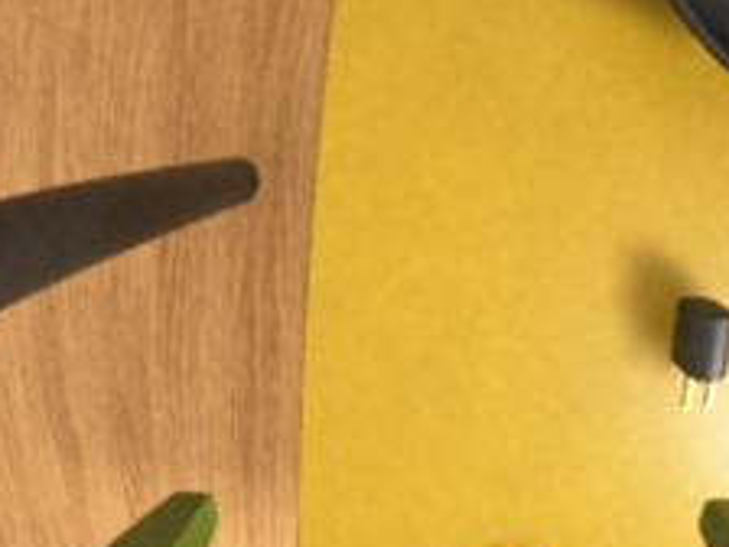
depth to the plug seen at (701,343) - 8.8 in.
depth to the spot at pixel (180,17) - 37.6 in.
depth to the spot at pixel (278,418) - 44.1 in.
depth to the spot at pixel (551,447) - 11.0 in.
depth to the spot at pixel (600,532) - 11.4 in.
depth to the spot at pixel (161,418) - 45.5 in.
